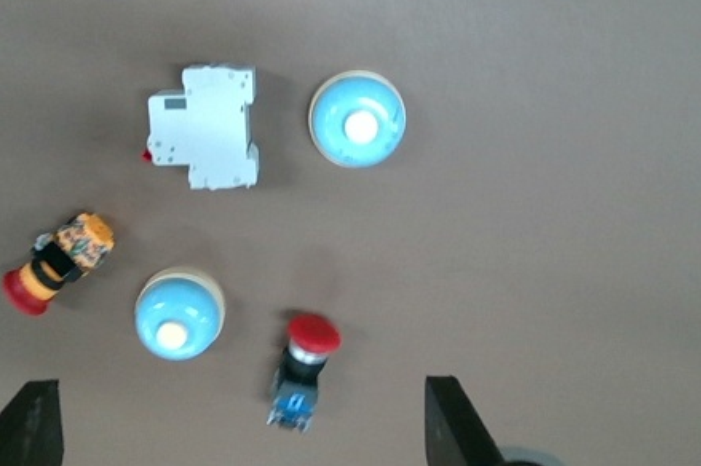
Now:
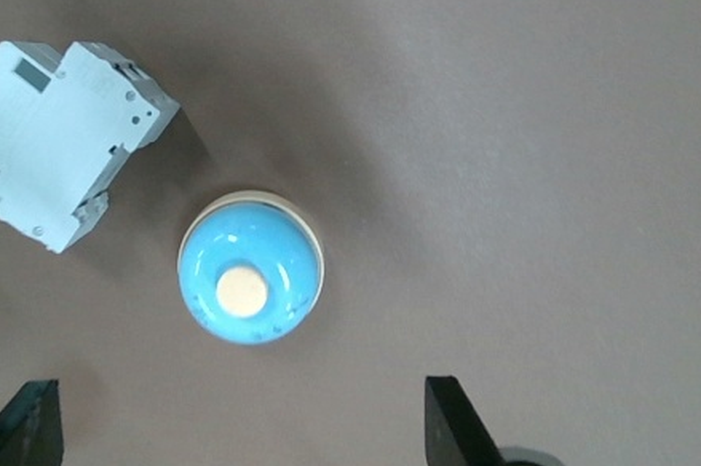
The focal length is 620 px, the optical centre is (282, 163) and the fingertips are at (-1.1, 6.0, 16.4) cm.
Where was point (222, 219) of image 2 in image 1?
[322, 103]
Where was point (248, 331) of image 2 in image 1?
[380, 146]
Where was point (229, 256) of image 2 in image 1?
[340, 117]
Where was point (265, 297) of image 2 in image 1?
[375, 120]
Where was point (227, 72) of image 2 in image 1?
[266, 27]
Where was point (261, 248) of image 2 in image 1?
[353, 99]
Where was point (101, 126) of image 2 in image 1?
[228, 100]
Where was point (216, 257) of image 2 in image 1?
[335, 124]
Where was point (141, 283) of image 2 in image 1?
[306, 176]
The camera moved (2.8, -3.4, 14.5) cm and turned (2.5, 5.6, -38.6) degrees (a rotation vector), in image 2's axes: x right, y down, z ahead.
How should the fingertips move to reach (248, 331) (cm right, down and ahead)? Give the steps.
In image 1: (380, 146)
Lens distortion: small
With the camera's turn undone = (380, 146) rotated by (-2.5, -5.6, 38.6) degrees = (304, 216)
Shift in y = 216 - 331 = -115 px
Pixels from centre = 216 - 163 = 53 px
Depth = (focal length * move down - pixels from centre * move ahead) / shift = (620 * (-3.4) - 53 * 14.5) / (-115) = (-2108 - 768.5) / (-115) = -2876.5 / (-115) = 25.0 cm
Right of the camera = (x - centre x) * depth / focal length = (248 - 282) * 25.0 / 620 = -1.4 cm
Down from the camera = (y - centre y) * depth / focal length = (331 - 163) * 25.0 / 620 = 6.8 cm
From the fingertips = (right, down, depth) - fingertips = (-1.4, 6.8, 25.0) - (-1.1, 6.0, 16.4) = (-0.3, 0.8, 8.6) cm
If I closed now, would that point be between the fingertips? no
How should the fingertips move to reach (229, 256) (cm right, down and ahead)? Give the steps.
In image 1: (340, 117)
Lens distortion: small
With the camera's turn undone = (340, 117) rotated by (-2.5, -5.6, 38.6) degrees = (291, 169)
Shift in y = 169 - 256 = -87 px
Pixels from centre = 169 - 163 = 6 px
Depth = (focal length * move down - pixels from centre * move ahead) / shift = (620 * (-3.4) - 6 * 14.5) / (-87) = (-2108 - 87) / (-87) = -2195 / (-87) = 25.2 cm
Right of the camera = (x - centre x) * depth / focal length = (229 - 282) * 25.2 / 620 = -2.2 cm
Down from the camera = (y - centre y) * depth / focal length = (256 - 163) * 25.2 / 620 = 3.8 cm
From the fingertips = (right, down, depth) - fingertips = (-2.2, 3.8, 25.2) - (-1.1, 6.0, 16.4) = (-1.1, -2.2, 8.8) cm
If I closed now, would that point be between the fingertips? no
